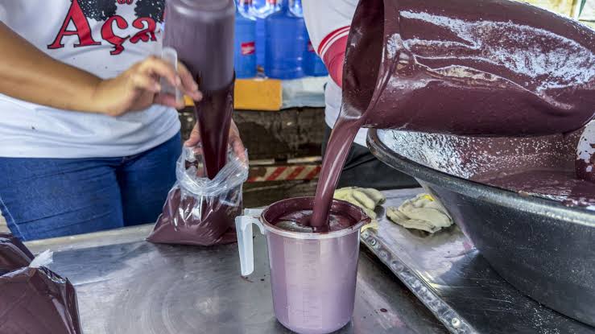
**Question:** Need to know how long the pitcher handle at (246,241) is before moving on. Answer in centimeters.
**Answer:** 9.5 cm

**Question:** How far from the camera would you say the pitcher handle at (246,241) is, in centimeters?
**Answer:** 114.2 cm

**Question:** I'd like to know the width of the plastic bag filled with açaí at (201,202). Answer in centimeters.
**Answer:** 19.2 cm

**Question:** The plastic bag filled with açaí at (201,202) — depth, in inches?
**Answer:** 52.6 in

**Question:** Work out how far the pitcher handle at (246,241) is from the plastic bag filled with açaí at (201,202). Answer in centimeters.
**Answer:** 22.1 cm

